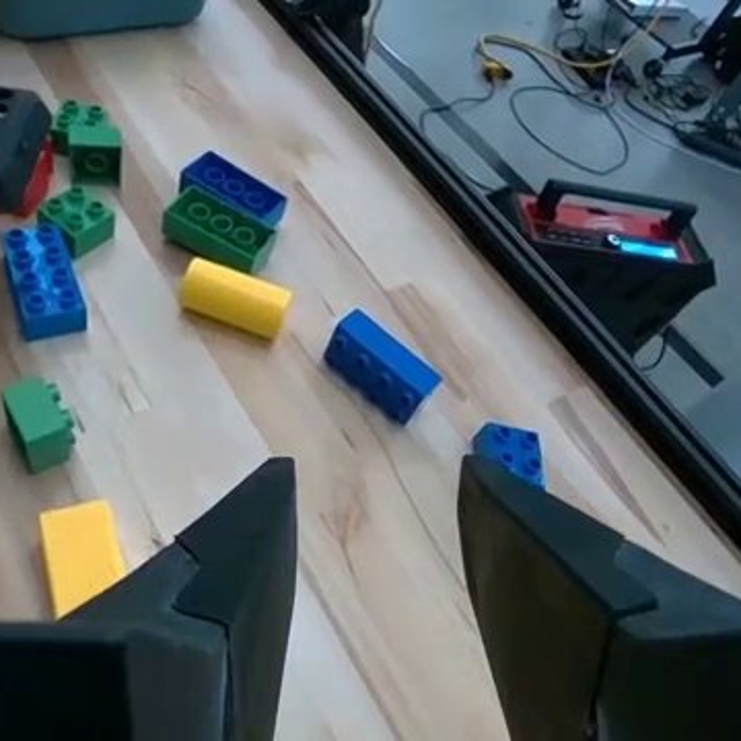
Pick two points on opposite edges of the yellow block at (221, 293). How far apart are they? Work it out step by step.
Actual size: about 6.0 cm
Edge pixels: (183, 280), (284, 316)
Size in pixels = sqrt((284 - 183)^2 + (316 - 280)^2) = 107 px
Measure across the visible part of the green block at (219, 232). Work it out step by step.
Actual size: about 7.0 cm
Edge pixels: (170, 206), (266, 258)
Size in pixels = sqrt((266 - 170)^2 + (258 - 206)^2) = 109 px
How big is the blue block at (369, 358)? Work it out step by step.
Actual size: about 6.3 cm
Edge pixels: (333, 329), (421, 401)
Size in pixels = sqrt((421 - 333)^2 + (401 - 329)^2) = 114 px
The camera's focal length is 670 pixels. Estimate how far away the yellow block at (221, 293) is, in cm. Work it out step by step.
Depth = focal length * actual size / size in pixels = 670 * 6.0 / 107 = 37.6 cm
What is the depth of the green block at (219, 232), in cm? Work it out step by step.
Depth = focal length * actual size / size in pixels = 670 * 7.0 / 109 = 43.0 cm
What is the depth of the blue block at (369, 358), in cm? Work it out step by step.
Depth = focal length * actual size / size in pixels = 670 * 6.3 / 114 = 37.0 cm
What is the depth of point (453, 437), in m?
0.392
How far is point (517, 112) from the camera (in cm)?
251.6
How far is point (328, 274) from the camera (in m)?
0.443
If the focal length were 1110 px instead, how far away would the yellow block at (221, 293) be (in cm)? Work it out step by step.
Depth = focal length * actual size / size in pixels = 1110 * 6.0 / 107 = 62.2 cm
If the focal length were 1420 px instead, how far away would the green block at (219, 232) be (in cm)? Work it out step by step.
Depth = focal length * actual size / size in pixels = 1420 * 7.0 / 109 = 91.2 cm
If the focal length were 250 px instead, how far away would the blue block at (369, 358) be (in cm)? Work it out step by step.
Depth = focal length * actual size / size in pixels = 250 * 6.3 / 114 = 13.8 cm
